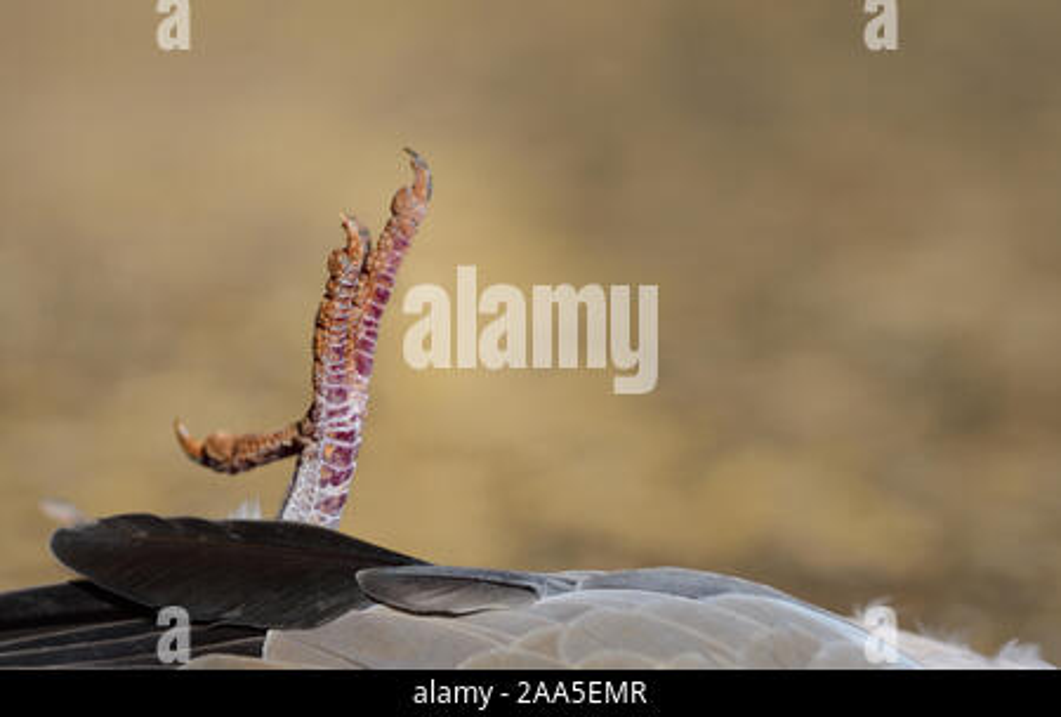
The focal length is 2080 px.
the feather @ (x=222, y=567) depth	24.0 centimeters.
